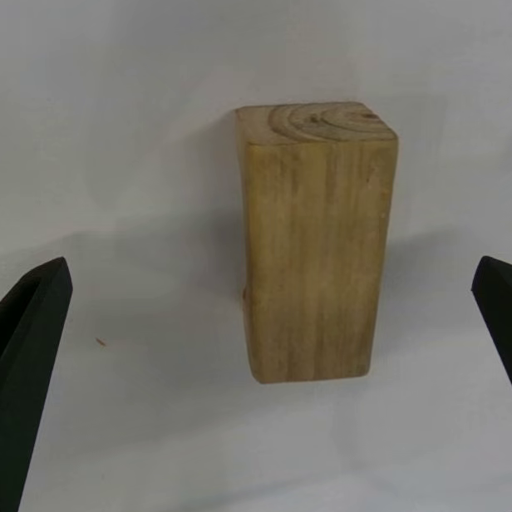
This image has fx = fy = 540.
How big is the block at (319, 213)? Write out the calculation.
True span ≈ 6.3 cm
Endpoints: (315, 103), (326, 378)
Apparent span = √((326 − 315)² + (378 − 103)²) = 275 px
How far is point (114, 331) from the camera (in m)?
0.154
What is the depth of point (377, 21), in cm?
11.6
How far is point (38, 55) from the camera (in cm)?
11.4
